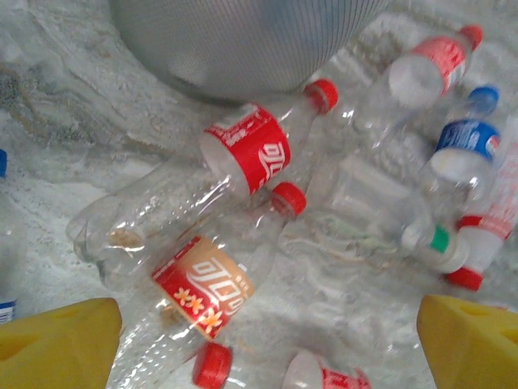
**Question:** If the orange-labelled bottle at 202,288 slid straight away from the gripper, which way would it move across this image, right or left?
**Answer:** left

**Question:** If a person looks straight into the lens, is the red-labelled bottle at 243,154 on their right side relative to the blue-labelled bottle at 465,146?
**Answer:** yes

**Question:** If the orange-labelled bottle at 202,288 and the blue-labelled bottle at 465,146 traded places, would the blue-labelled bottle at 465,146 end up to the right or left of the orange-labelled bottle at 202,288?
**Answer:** left

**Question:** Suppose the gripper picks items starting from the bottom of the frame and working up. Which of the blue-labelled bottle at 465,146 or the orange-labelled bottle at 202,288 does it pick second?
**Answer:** the blue-labelled bottle

